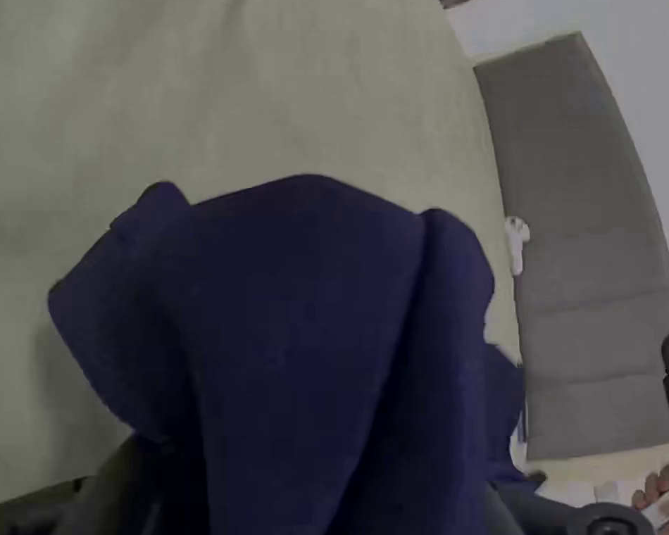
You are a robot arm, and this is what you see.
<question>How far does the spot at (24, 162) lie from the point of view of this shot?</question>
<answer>Approx. 8.4 cm.</answer>
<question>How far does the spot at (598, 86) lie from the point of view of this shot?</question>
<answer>Approx. 88.3 cm.</answer>
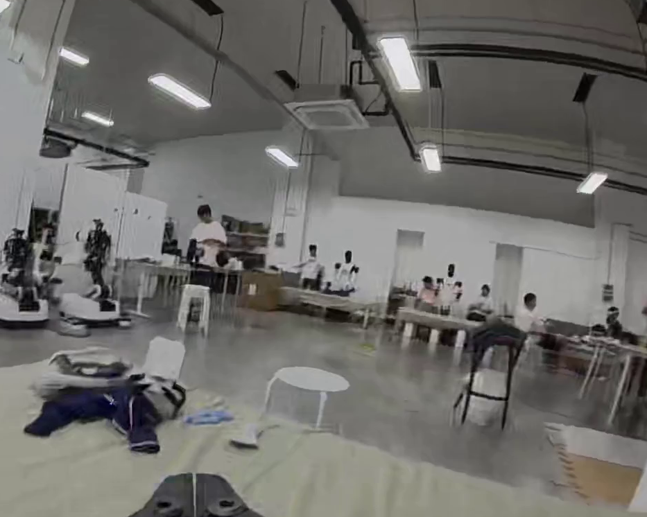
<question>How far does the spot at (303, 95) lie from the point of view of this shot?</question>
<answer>Approx. 578.6 cm.</answer>
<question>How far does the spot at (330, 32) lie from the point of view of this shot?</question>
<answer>Approx. 684.2 cm.</answer>
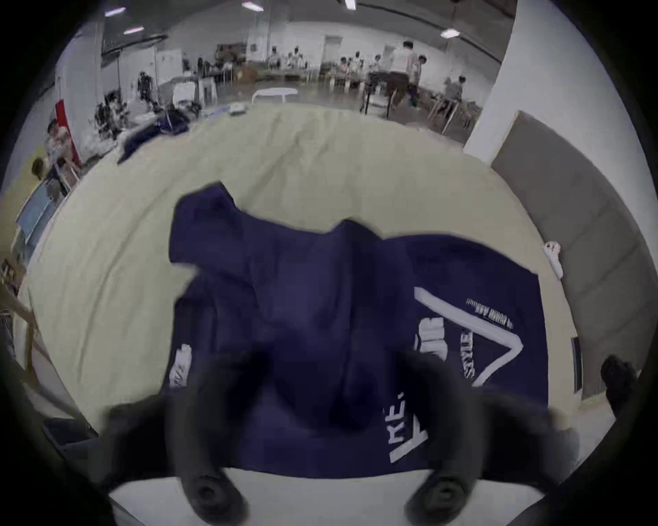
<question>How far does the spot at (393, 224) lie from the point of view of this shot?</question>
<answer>Approx. 26.5 cm.</answer>
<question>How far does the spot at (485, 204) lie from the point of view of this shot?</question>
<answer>Approx. 36.2 cm.</answer>
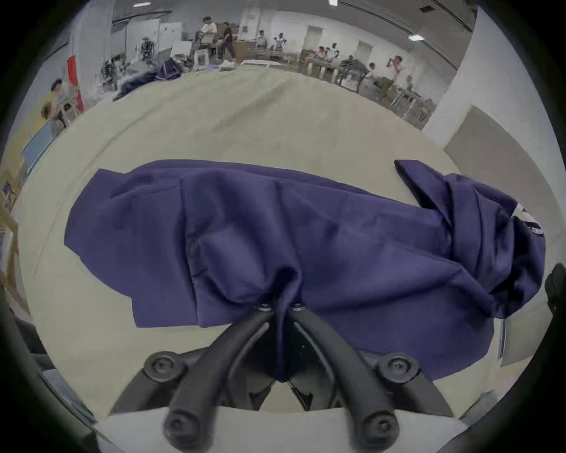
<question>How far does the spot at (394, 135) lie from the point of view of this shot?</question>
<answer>Approx. 42.9 cm.</answer>
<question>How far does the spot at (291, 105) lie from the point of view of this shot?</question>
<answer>Approx. 36.3 cm.</answer>
